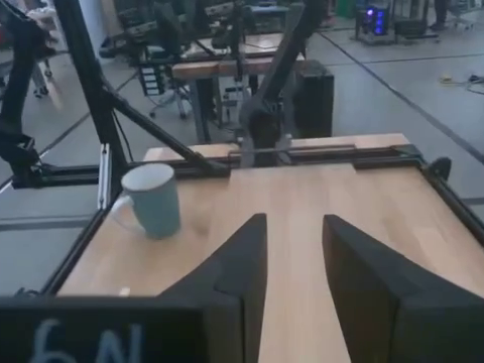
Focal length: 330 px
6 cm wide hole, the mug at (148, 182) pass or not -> no
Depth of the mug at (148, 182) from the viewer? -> 57.0 cm
